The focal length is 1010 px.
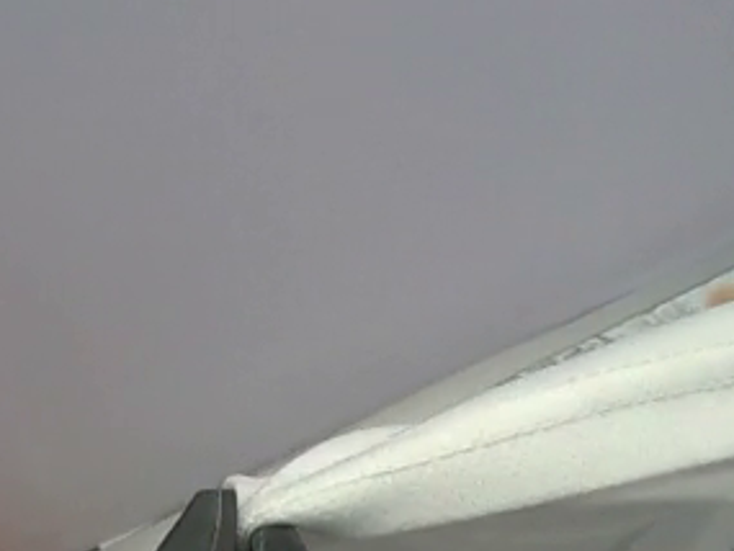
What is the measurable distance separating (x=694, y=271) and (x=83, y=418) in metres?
0.507

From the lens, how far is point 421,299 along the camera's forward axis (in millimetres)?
734

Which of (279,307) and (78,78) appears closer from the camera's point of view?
(78,78)

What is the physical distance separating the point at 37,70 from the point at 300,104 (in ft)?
0.500

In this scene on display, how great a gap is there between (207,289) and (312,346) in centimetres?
10.9

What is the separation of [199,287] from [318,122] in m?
0.123

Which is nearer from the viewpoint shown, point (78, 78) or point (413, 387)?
point (78, 78)

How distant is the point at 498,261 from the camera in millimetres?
754

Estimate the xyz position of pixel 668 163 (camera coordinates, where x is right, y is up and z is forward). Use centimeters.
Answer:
(21.8, 8.0, 78.2)

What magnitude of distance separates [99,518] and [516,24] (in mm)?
433

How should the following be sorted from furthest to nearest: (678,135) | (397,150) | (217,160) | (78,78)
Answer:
1. (678,135)
2. (397,150)
3. (217,160)
4. (78,78)

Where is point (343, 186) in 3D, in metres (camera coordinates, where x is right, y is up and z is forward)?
(-0.015, 0.053, 0.631)

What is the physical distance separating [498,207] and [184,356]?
0.239m

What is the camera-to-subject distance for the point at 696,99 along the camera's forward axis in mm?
754

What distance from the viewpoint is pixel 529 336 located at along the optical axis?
0.832m

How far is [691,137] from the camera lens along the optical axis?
0.779 m

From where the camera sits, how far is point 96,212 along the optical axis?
0.550 metres

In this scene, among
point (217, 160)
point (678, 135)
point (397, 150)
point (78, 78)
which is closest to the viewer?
point (78, 78)

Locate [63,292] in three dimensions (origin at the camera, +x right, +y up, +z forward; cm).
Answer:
(-17.5, -0.9, 57.0)

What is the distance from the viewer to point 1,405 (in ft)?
1.957

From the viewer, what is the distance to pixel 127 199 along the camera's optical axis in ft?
1.818

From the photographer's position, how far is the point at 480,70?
24.89 inches

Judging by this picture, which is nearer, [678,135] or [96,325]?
[96,325]
